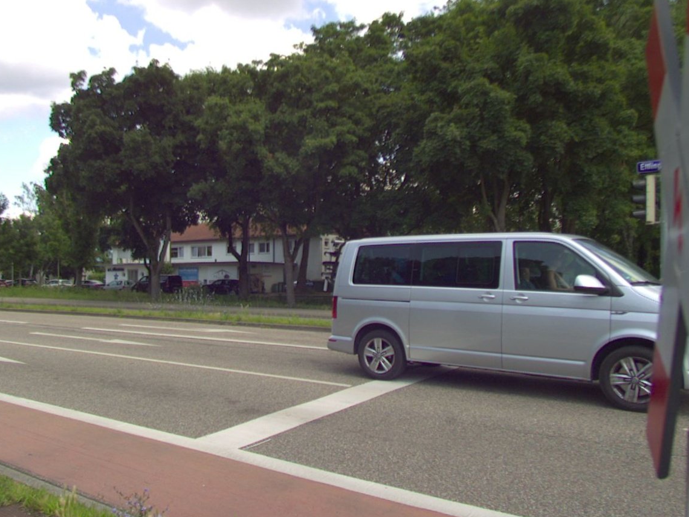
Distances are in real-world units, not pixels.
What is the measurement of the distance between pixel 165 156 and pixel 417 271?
24044 mm

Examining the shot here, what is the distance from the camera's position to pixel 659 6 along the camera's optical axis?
70.3 inches

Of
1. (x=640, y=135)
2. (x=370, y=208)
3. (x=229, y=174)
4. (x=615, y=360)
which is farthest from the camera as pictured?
(x=229, y=174)

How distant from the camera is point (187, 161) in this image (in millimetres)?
35629

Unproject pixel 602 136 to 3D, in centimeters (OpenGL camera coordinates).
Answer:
(908, 422, -2347)

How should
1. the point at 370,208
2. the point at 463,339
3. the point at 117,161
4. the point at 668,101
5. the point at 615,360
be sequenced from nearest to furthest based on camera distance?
the point at 668,101, the point at 615,360, the point at 463,339, the point at 370,208, the point at 117,161

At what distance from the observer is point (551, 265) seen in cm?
877

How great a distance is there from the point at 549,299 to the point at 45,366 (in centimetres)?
735

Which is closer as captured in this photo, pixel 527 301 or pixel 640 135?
pixel 527 301

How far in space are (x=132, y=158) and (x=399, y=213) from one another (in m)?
13.4

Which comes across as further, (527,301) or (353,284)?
(353,284)

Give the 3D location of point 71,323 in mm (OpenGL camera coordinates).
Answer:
(-8305, -1908, -17312)

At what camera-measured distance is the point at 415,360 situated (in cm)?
810

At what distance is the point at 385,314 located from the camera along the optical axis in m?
8.23

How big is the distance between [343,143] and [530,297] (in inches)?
763

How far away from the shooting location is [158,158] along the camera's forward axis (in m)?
28.8

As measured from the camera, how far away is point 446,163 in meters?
23.2

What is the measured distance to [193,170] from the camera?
32.5m

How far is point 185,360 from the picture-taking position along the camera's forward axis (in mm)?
9701

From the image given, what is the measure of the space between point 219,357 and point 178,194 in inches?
946

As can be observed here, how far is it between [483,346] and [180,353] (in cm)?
558

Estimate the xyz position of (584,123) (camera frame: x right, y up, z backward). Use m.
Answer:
(8.13, 4.53, -22.52)

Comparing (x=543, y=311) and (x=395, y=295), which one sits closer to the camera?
(x=543, y=311)
